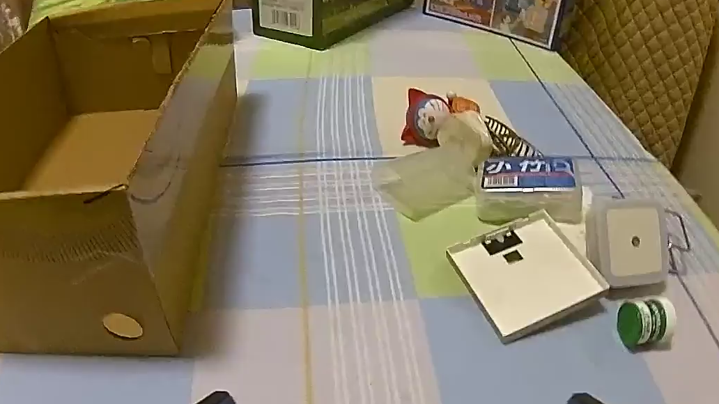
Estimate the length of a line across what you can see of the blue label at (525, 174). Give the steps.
Actual size ≈ 7.5 cm
Opposite edges: (482, 174), (574, 174)
Size in the image = 574 - 482 = 92 px
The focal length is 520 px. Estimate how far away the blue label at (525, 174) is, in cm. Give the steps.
Distance = focal length * actual size / size in the image = 520 * 7.5 / 92 = 42.4 cm
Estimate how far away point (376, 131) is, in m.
0.503
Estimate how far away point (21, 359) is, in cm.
27.7
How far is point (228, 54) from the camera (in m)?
0.447
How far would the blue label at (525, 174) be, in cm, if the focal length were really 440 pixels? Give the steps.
Distance = focal length * actual size / size in the image = 440 * 7.5 / 92 = 35.9 cm
